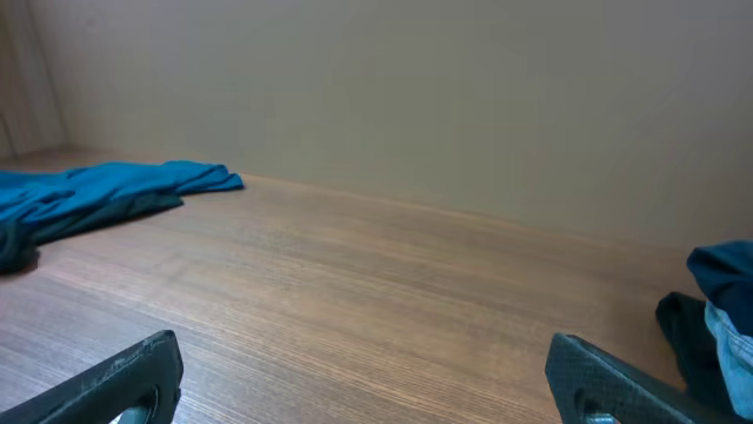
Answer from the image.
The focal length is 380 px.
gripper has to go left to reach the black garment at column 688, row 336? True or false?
False.
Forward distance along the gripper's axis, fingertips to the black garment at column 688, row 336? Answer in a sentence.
Projected onto the approach axis, the distance from the fingertips to the black garment at column 688, row 336 comes to 20.1 centimetres.
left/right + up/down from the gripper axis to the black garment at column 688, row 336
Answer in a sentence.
To center the black garment at column 688, row 336 on the tool axis, the gripper moves 29.2 centimetres right and 18.0 centimetres down.
